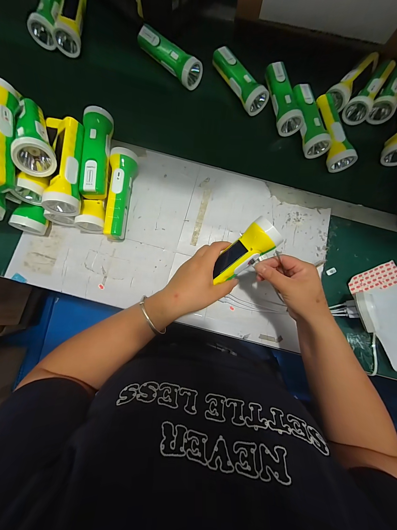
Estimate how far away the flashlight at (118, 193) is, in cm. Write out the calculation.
Endpoints: (124, 148), (116, 240)
True size ≈ 18.0 cm
Size in pixels = sqrt((124 - 116)^2 + (240 - 148)^2) = 92 px
Focal length ≈ 200 px
Depth = focal length * true size / size in pixels = 200 * 18.0 / 92 = 39.1 cm
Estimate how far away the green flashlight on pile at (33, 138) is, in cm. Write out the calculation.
Endpoints: (21, 99), (44, 177)
True size ≈ 13.1 cm
Size in pixels = sqrt((44 - 21)^2 + (177 - 99)^2) = 81 px
Depth = focal length * true size / size in pixels = 200 * 13.1 / 81 = 32.3 cm
